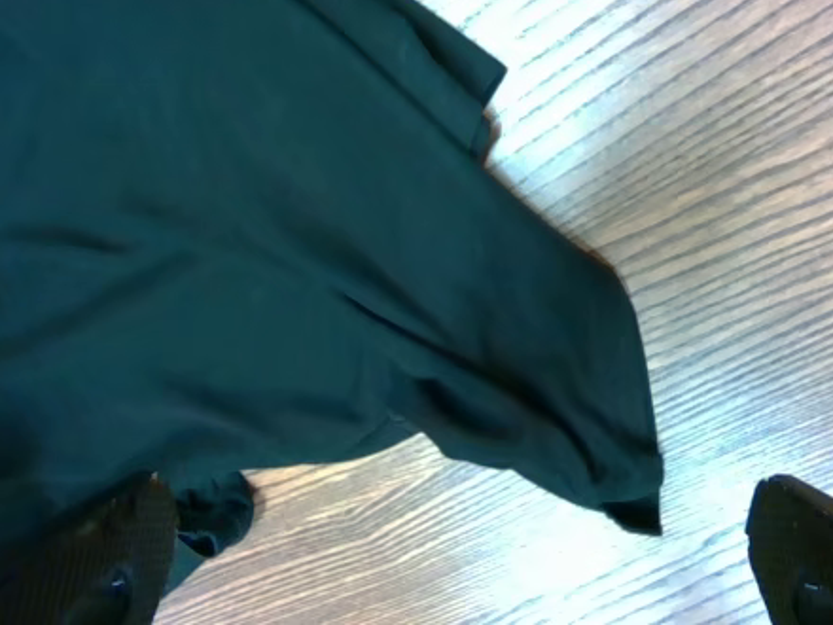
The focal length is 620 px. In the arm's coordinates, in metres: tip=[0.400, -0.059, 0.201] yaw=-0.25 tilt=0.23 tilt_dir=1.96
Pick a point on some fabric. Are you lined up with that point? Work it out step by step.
Fabric: at (211, 275)
Where the gripper would land: (523, 252)
Offset right in the image ≈ -0.166 m
Offset up in the image ≈ -0.019 m
Image right, in the arm's axes = (cos(yaw), sin(yaw)) = (cos(-0.25), sin(-0.25)) = (0.969, -0.247)
Image up, in the arm's axes = (-sin(yaw), cos(yaw)) = (0.247, 0.969)
Move = offset right * image right + offset up * image up = -0.166 * (0.969, -0.247) + (-0.019) * (0.247, 0.969) = (-0.166, 0.023) m
Goal = tip + move = (0.400, -0.059) + (-0.166, 0.023) = (0.234, -0.036) m
Distance to move = sqrt((-0.166)^2 + 0.023^2) = 0.168 m
Lined up (within 0.02 m)? 0.168 >= 0.02, so no
